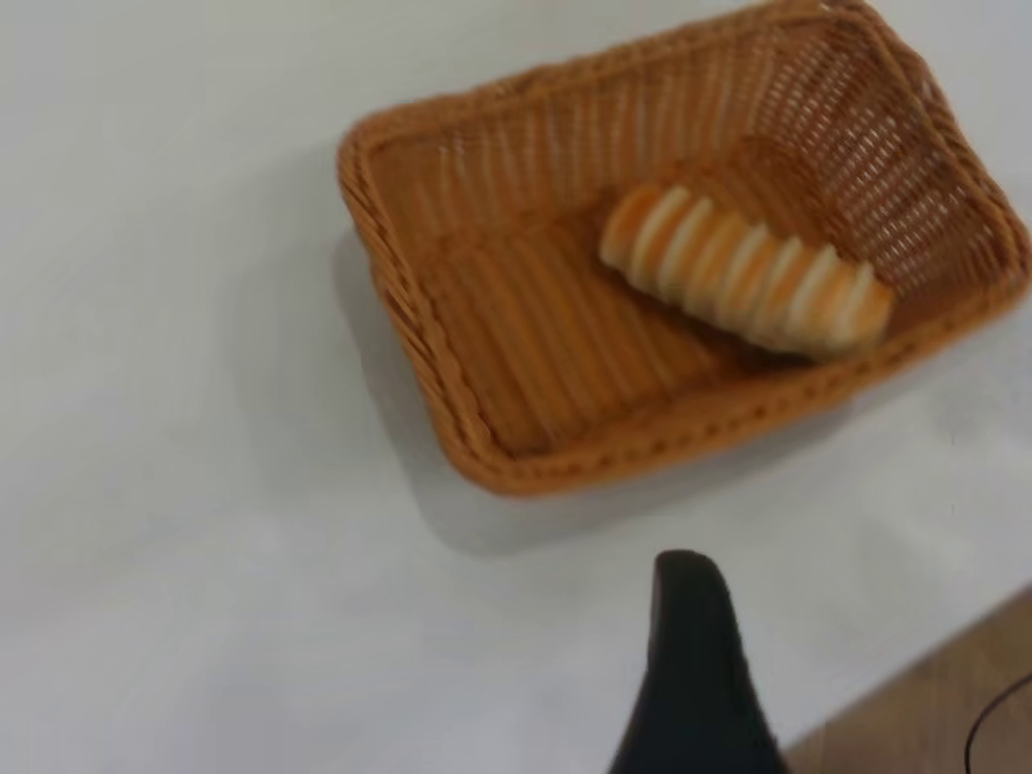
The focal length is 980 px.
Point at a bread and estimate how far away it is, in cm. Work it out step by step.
Pixel: (786, 294)
Edge pixels: (609, 222), (885, 331)
Size in pixels = sqrt((885 - 609)^2 + (331 - 222)^2) = 297 px
True size: about 14.3 cm
Distance from the camera = focal length * true size / size in pixels = 980 * 14.3 / 297 = 47.2 cm
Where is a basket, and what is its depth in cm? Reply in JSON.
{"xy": [790, 108], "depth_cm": 54.8}
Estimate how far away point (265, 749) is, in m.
0.42
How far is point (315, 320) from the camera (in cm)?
51.2
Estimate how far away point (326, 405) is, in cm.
49.3
